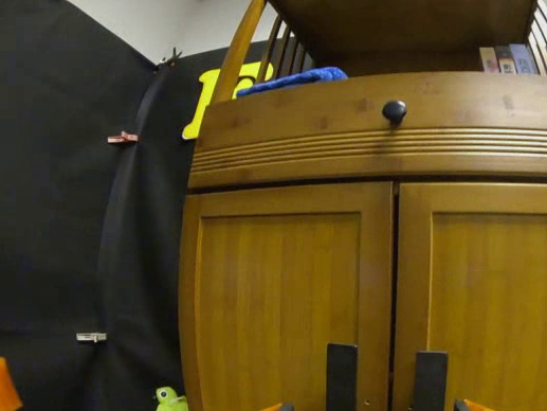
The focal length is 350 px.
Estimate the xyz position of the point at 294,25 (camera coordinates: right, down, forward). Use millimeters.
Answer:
(15, -526, 770)

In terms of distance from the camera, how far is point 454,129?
1.039 ft

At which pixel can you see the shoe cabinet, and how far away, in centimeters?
(417,287), 29.4 centimeters

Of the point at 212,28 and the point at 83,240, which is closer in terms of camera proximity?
the point at 83,240

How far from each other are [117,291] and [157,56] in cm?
106.9

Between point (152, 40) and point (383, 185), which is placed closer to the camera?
point (383, 185)

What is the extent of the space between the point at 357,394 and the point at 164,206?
2.767 feet

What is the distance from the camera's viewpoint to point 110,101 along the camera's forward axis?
3.400ft

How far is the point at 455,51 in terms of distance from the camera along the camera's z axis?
0.724m

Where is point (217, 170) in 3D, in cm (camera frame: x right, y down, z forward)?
(-7.6, -5.4, 44.7)

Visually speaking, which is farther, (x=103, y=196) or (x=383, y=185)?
(x=103, y=196)

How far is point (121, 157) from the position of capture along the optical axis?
3.517 feet

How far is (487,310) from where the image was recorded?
0.837 feet

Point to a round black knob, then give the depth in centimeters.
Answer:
[394, 111], 33.6 centimeters

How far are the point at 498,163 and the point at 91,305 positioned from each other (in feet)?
3.504

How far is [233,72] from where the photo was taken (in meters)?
0.560

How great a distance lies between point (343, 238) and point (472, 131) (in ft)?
0.626

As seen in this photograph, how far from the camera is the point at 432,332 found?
0.908 feet

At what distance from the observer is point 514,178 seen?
0.276 meters

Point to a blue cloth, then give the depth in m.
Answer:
[292, 79], 0.490 m
